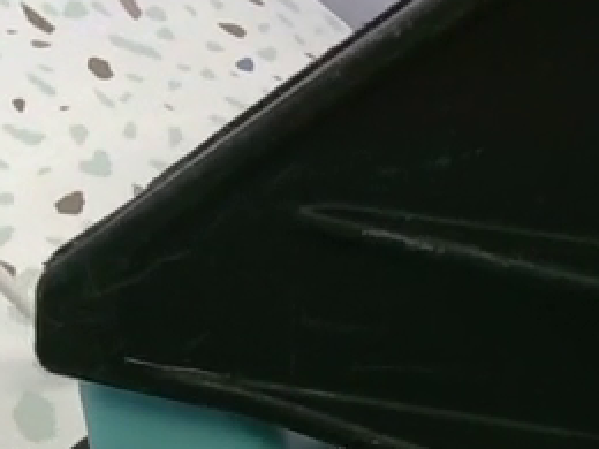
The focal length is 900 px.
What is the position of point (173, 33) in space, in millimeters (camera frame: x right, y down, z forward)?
(-77, -115, 558)

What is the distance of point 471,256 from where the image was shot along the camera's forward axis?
0.285ft

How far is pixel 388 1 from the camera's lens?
708mm

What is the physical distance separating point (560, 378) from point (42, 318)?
0.06 m

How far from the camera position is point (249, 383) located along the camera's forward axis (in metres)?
0.10

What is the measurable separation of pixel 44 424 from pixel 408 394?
24.8 cm

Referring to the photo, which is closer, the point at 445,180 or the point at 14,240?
the point at 445,180

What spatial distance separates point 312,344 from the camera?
9.6 cm

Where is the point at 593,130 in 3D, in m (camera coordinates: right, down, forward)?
(0.027, -0.008, 0.083)

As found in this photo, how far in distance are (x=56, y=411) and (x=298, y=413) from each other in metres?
0.25

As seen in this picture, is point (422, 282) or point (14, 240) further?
point (14, 240)

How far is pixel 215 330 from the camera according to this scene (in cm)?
9.8

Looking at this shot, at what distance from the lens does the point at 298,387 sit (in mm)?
98

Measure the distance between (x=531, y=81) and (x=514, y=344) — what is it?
0.03m

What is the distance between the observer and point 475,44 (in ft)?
0.27

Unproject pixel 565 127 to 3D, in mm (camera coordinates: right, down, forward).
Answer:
(24, -9, 83)

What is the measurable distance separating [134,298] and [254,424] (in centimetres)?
2.1

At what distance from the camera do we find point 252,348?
0.322 feet

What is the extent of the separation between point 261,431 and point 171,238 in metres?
0.03

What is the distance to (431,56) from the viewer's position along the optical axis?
8.4 cm
